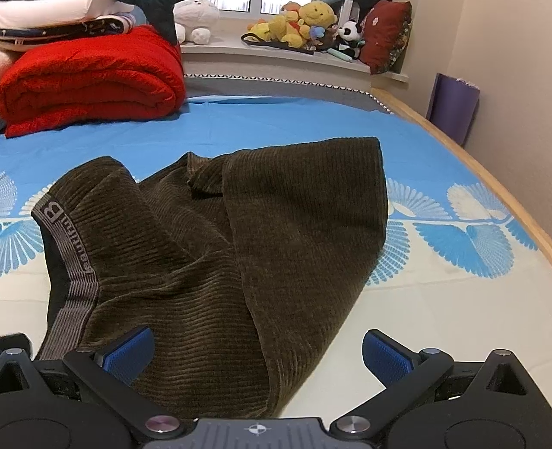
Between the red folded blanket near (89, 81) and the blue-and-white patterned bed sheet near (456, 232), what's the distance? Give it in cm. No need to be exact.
Around 96 cm

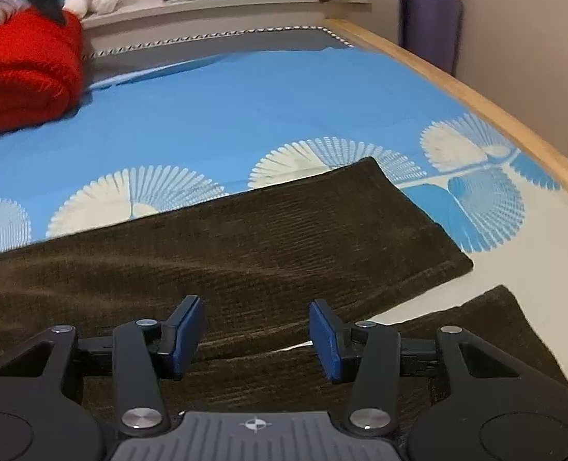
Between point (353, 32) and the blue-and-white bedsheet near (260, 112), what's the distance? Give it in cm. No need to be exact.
Around 61 cm

